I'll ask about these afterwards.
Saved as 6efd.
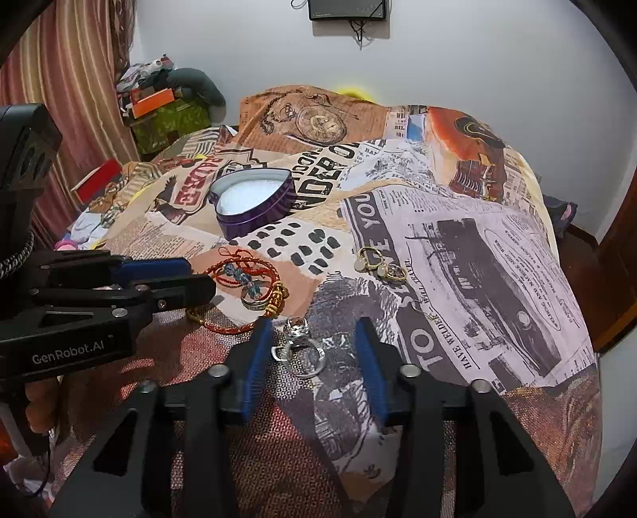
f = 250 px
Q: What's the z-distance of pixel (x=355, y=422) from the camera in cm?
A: 8.6
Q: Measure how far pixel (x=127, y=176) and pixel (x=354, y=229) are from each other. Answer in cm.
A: 105.1
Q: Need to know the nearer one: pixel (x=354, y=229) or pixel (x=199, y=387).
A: pixel (x=199, y=387)
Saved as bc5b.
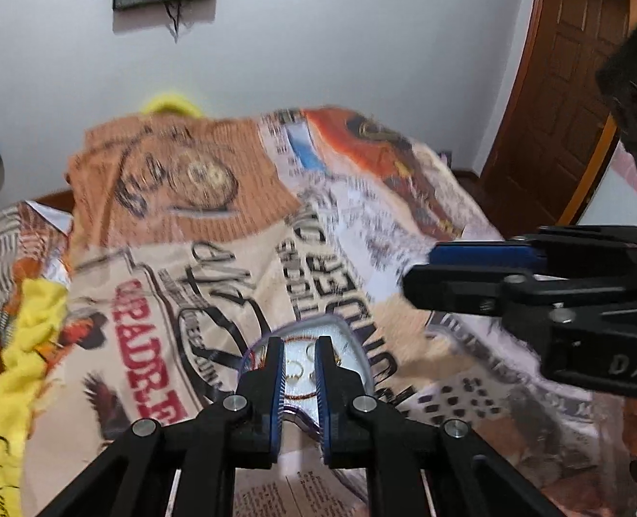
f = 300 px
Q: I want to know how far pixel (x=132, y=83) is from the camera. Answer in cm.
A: 88.0
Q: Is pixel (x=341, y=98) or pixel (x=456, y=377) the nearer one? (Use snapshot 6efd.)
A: pixel (x=456, y=377)
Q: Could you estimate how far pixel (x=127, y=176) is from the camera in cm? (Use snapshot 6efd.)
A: 77.6
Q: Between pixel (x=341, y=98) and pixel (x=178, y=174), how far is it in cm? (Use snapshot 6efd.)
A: 54.0
